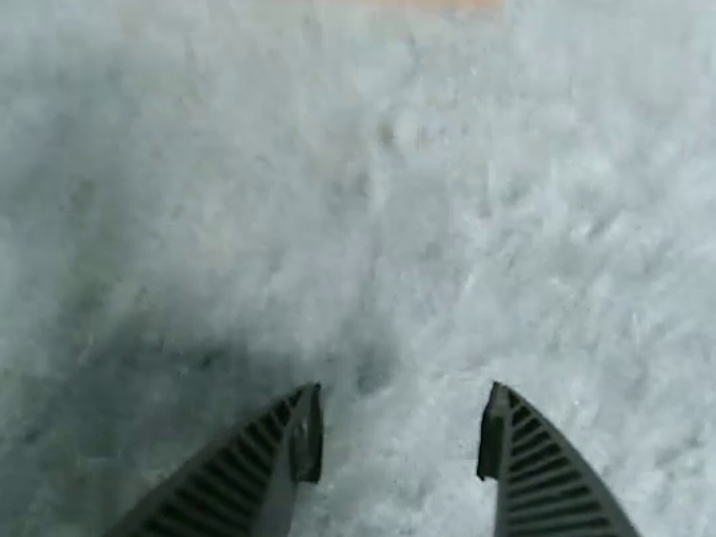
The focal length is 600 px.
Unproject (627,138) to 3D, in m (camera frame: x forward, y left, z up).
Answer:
(0.203, -0.091, 0.044)

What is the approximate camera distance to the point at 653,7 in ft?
0.754

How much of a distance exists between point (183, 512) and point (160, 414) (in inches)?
2.81

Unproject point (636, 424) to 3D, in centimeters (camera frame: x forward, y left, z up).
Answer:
(16.4, -7.7, -4.3)

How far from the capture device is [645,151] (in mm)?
202

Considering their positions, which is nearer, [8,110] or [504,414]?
[504,414]

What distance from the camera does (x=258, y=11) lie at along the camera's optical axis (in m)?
0.210

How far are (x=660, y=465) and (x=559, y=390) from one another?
0.107 feet

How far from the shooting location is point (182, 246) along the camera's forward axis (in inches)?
6.80

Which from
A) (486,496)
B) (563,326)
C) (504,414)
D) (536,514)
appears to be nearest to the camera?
(536,514)

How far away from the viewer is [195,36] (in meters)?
0.204

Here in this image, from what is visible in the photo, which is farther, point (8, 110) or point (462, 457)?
point (8, 110)

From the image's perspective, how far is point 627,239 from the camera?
18.7cm

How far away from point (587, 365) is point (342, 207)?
0.084 meters

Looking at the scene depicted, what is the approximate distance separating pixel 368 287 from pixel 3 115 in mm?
121

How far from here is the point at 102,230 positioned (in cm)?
17.3

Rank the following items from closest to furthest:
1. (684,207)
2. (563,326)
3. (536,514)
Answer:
(536,514)
(563,326)
(684,207)

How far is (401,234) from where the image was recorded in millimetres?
181

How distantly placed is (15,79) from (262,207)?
0.287ft

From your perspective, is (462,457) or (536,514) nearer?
(536,514)

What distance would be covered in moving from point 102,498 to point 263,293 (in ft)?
0.212

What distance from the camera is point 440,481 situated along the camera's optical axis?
153 millimetres

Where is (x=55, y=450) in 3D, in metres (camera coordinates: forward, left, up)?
(0.149, 0.075, -0.045)
